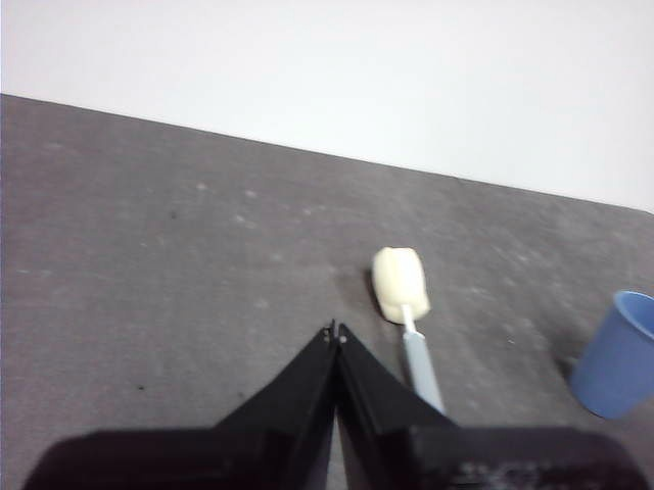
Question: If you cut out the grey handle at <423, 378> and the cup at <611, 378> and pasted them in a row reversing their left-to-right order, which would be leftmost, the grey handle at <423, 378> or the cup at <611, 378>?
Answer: The cup

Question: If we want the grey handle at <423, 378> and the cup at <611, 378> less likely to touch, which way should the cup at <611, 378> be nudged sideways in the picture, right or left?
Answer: Right

